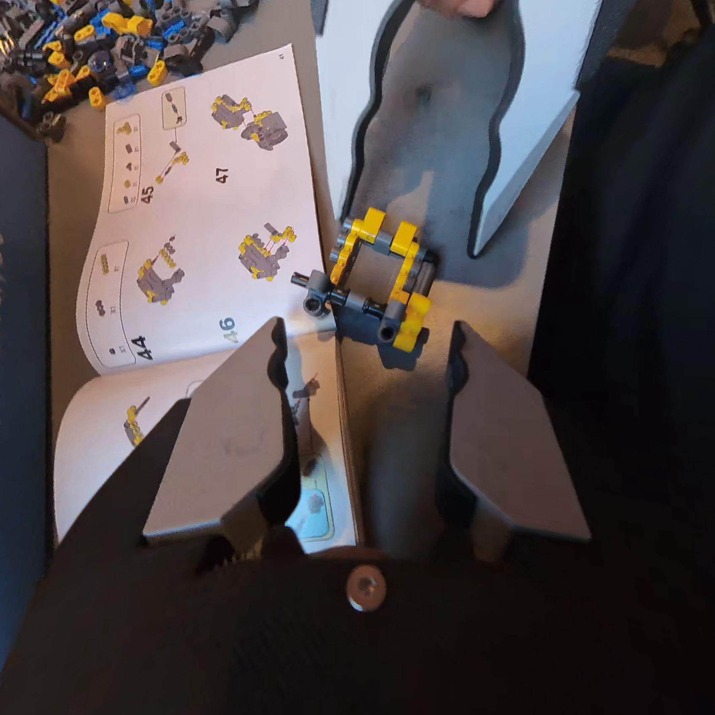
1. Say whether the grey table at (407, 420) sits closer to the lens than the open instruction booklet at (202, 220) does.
Yes.
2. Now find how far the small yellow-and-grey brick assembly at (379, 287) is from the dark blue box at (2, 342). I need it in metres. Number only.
0.183
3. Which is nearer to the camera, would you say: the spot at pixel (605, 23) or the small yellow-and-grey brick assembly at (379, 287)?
spot at pixel (605, 23)
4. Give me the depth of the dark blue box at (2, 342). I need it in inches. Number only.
6.6
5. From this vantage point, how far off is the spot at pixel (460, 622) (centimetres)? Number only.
4.7
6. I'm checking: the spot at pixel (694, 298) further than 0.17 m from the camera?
No.
